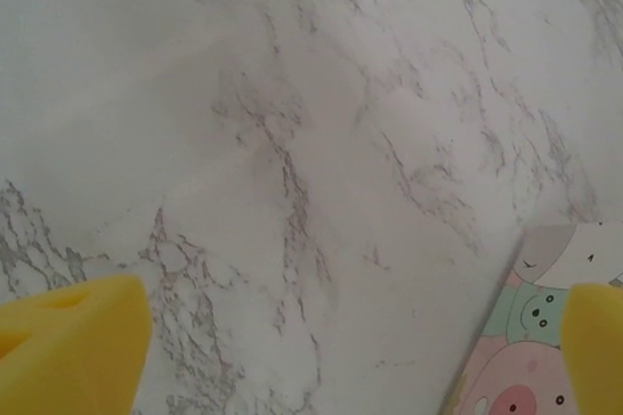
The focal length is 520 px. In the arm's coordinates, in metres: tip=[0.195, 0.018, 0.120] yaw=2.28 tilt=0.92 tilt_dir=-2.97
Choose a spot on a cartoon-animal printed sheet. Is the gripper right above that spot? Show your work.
Cartoon-animal printed sheet: at (510, 407)
Where the gripper would land: (177, 284)
Offset right in the image ≈ 0.131 m
Offset up in the image ≈ -0.050 m
Image right, in the arm's axes = (cos(yaw), sin(yaw)) = (cos(2.28), sin(2.28)) = (-0.651, 0.759)
Image up, in the arm's axes = (-sin(yaw), cos(yaw)) = (-0.759, -0.651)
Move = offset right × image right + offset up × image up = 0.131 × (-0.651, 0.759) + (-0.050) × (-0.759, -0.651) = (-0.047, 0.132) m
New position = tip + move = (0.195, 0.018) + (-0.047, 0.132) = (0.148, 0.150) m
Length of the move = √((-0.047)² + 0.132²) = 0.140 m
Lined up (within 0.02 m)? 0.140 ≥ 0.02, so no
